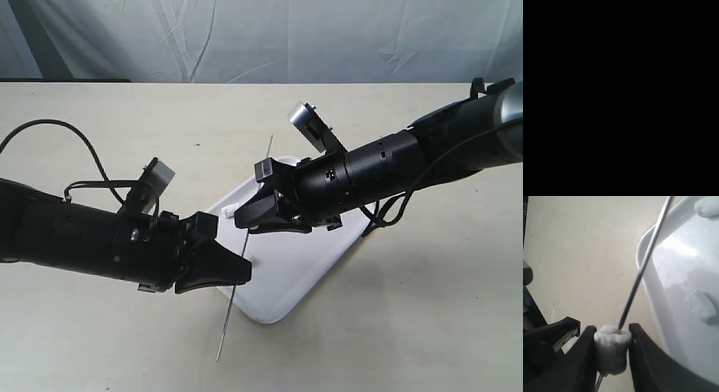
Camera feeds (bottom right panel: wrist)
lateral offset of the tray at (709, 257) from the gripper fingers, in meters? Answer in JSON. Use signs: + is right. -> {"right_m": 0.084}
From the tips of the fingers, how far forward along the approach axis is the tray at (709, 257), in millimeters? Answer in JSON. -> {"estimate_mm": 71}
